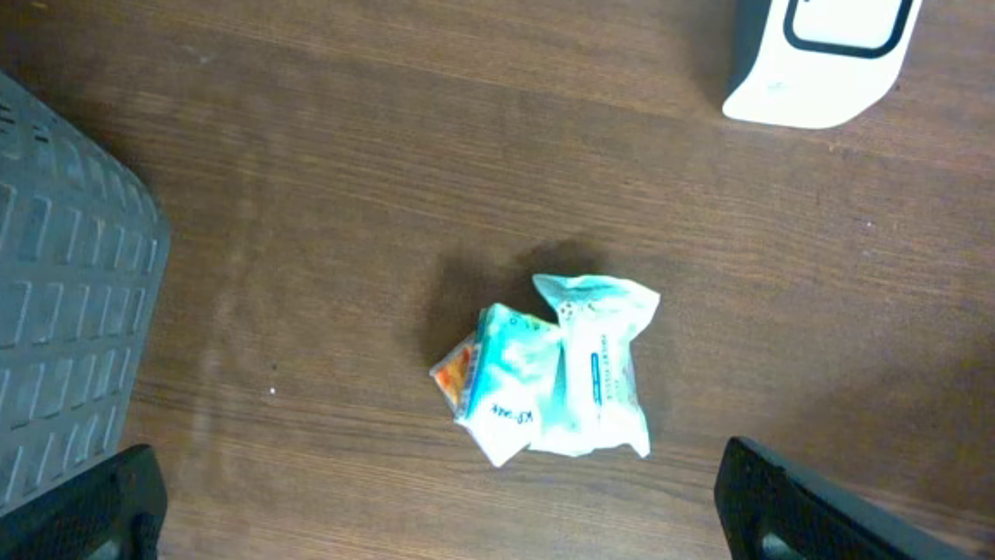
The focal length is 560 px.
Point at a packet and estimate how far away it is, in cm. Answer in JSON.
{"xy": [594, 419], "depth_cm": 34.2}
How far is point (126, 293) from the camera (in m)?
0.33
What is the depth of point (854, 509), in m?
0.07
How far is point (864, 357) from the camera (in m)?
0.40
